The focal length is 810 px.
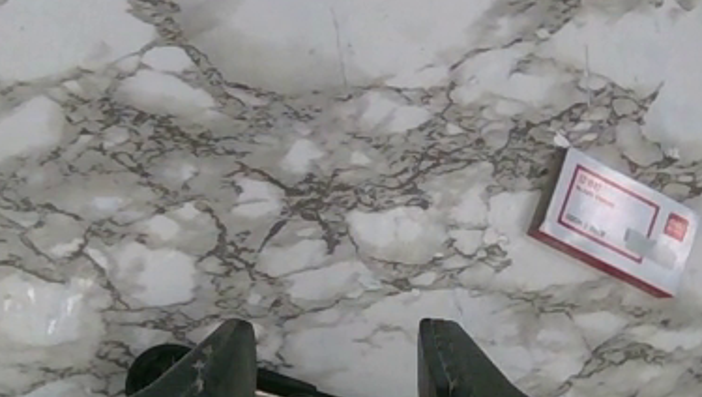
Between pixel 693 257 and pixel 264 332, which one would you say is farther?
pixel 693 257

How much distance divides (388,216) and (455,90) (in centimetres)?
6.0

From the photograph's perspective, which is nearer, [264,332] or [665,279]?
[264,332]

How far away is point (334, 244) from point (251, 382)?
169 millimetres

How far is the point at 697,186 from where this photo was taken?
356mm

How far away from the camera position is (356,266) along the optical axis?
12.39 inches

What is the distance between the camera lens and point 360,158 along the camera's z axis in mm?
321

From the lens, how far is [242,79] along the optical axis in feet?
1.030

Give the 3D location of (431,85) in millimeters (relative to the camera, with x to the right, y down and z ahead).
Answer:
(33, -46, 332)

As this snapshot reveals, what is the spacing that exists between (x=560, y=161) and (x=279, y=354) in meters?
0.140

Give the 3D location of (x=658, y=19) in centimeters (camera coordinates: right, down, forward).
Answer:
(13.8, -8.0, 36.2)

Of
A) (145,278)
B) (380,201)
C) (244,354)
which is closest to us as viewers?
(244,354)

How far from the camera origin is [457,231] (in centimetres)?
32.7

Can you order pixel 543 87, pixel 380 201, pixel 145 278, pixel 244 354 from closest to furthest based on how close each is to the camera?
pixel 244 354, pixel 145 278, pixel 380 201, pixel 543 87

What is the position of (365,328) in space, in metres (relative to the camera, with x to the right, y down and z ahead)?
(0.006, 0.050, 0.312)

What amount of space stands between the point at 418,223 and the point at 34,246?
0.143 meters

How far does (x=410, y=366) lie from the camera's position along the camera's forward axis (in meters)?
0.315

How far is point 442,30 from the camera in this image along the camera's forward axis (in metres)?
0.336

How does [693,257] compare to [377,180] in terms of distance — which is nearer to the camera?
[377,180]

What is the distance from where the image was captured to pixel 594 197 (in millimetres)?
331

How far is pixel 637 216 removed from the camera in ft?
1.100

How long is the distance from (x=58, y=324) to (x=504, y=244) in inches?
6.82

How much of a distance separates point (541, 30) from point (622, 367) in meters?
0.148
